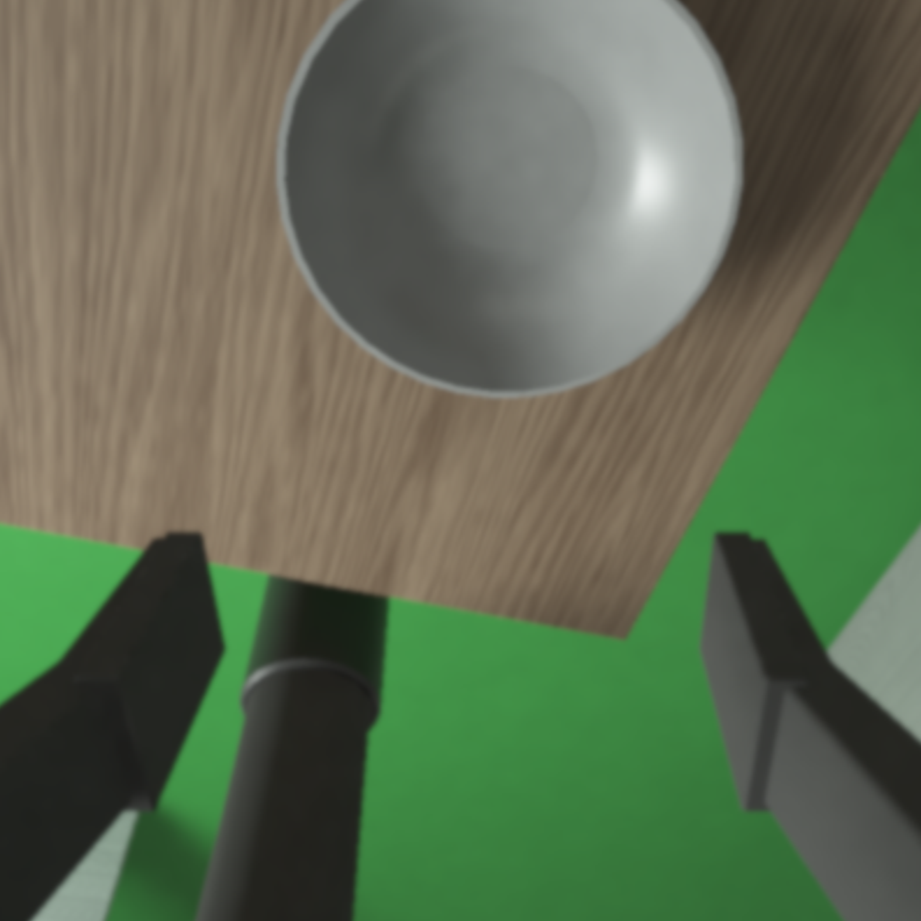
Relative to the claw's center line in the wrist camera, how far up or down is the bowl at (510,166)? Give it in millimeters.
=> up 15
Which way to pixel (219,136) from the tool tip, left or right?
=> left
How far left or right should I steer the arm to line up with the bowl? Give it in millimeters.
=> right 5
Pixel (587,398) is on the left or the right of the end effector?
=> right
